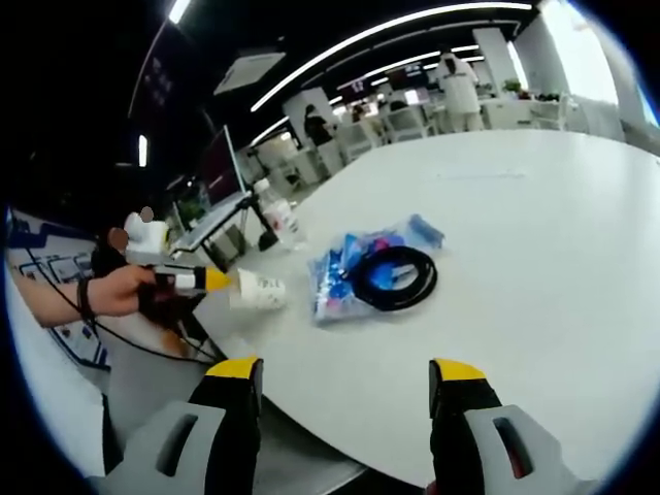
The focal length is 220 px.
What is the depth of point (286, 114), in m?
3.955
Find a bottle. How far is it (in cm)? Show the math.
Pixel: (275, 208)
Endpoints: (268, 222), (290, 207)
Size in pixels = √((290 − 268)² + (222 − 207)²) = 27 px
True size ≈ 5.9 cm
Distance = focal length × true size / size in pixels = 220 × 5.9 / 27 = 48.1 cm
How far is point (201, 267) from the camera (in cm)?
29.1
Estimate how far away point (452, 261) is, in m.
0.271
